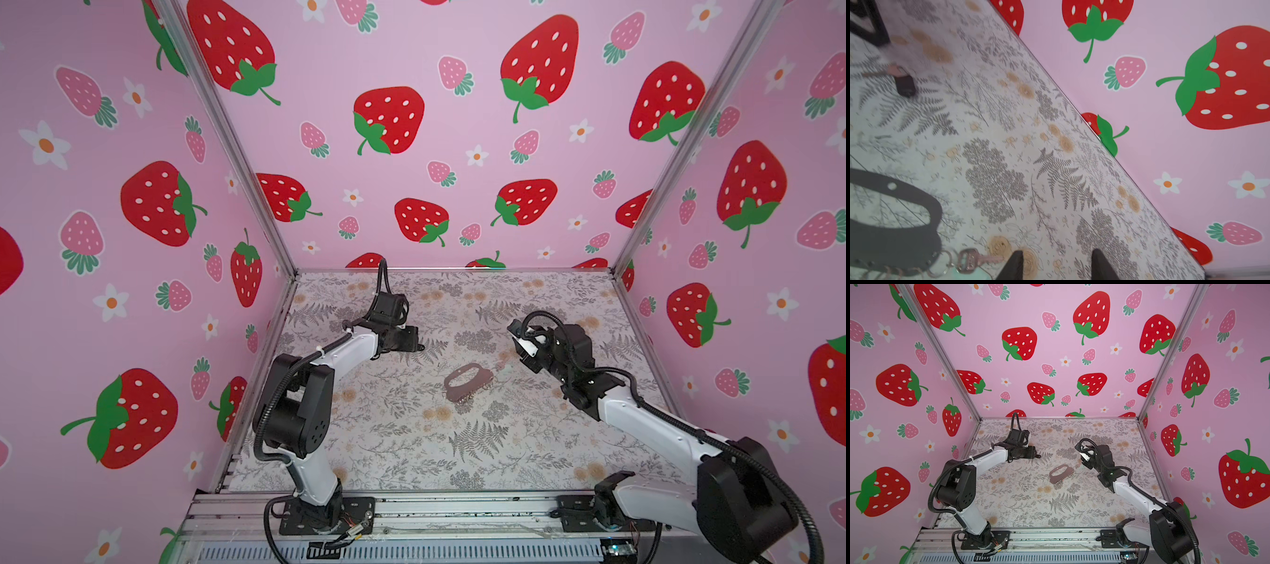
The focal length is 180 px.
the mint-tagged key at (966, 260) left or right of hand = left
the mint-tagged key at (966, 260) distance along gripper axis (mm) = 80
